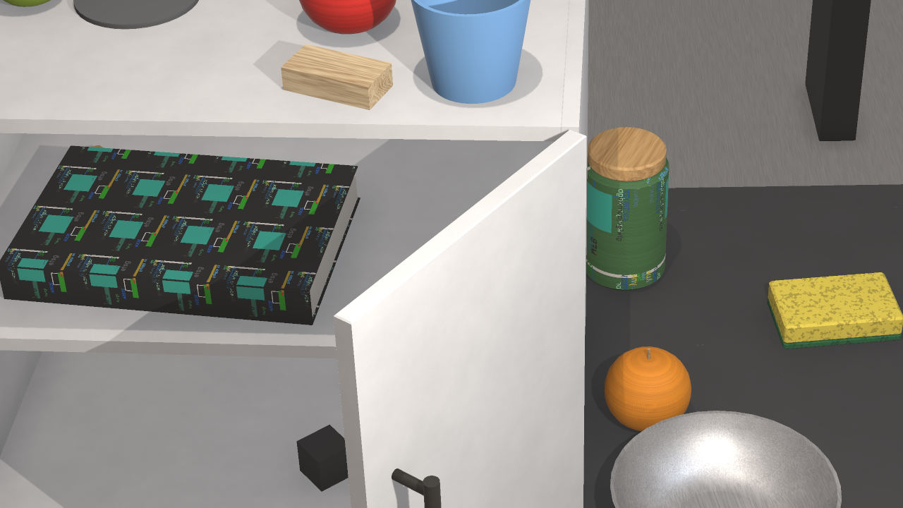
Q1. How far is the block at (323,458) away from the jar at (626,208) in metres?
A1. 0.38 meters

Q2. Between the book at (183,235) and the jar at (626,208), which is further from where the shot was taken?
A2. the jar

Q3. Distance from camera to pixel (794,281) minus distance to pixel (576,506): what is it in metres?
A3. 0.29 meters

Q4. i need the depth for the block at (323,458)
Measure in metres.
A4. 1.53 meters

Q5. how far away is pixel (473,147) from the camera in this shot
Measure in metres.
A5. 1.60 meters

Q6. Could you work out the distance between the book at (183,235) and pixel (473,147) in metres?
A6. 0.28 meters

